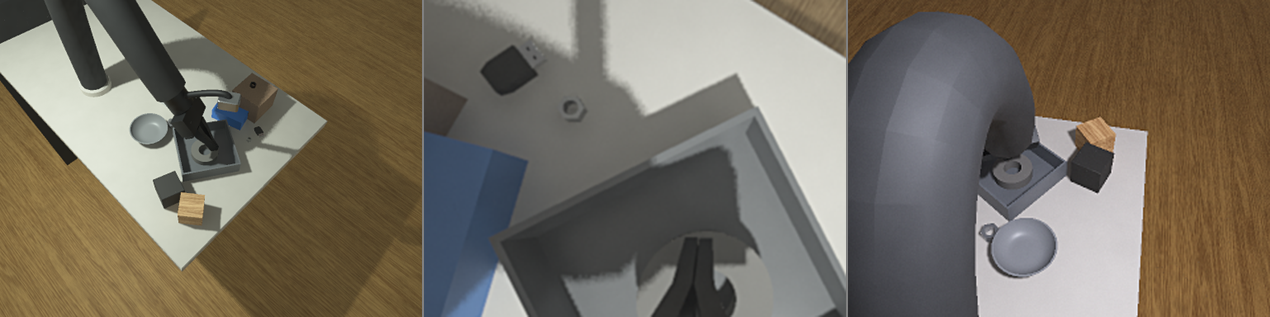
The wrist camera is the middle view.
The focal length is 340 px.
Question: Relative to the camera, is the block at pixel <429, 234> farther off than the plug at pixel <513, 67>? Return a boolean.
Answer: False

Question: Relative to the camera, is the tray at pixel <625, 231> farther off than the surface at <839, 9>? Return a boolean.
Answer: False

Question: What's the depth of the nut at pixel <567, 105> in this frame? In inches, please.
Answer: 8.5 in

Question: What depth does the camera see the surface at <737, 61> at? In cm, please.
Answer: 20.6 cm

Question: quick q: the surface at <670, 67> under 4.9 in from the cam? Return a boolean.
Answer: False

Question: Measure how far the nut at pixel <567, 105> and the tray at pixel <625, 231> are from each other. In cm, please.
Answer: 8.0 cm

